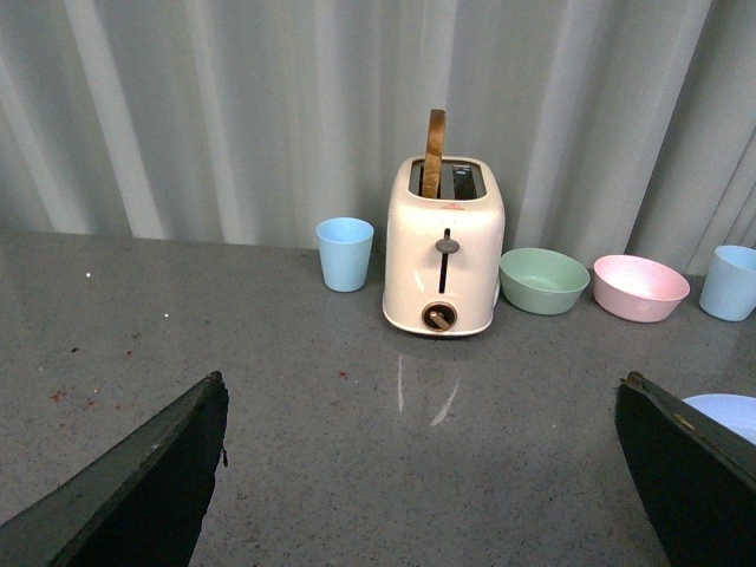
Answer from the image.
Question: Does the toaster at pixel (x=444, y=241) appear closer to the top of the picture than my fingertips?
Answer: yes

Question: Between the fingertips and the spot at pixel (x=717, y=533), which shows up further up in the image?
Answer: the fingertips

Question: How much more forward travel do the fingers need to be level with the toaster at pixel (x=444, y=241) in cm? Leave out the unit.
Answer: 36.1

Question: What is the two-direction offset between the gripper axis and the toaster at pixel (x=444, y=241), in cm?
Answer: right by 6.0, then down by 12.7

